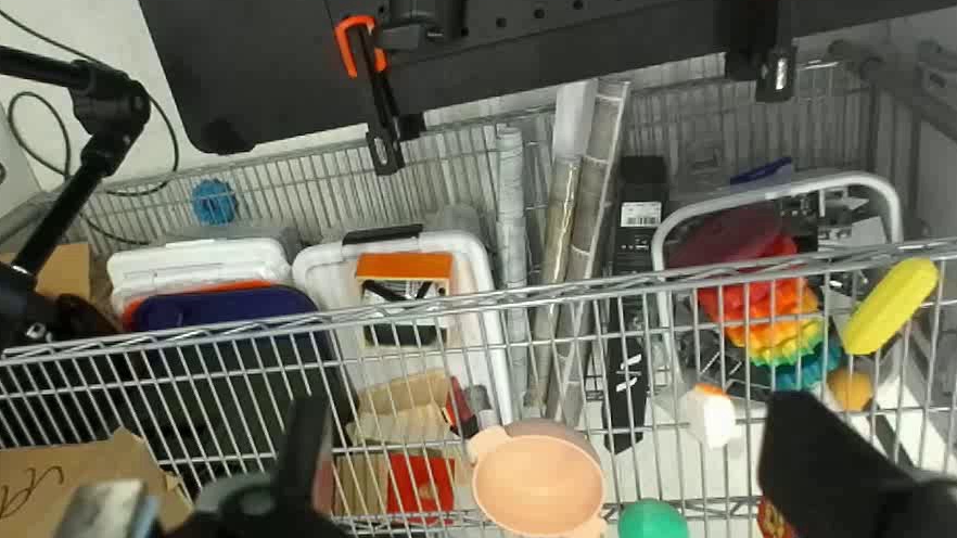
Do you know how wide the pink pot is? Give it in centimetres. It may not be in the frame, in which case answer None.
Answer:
About 11.7 centimetres.
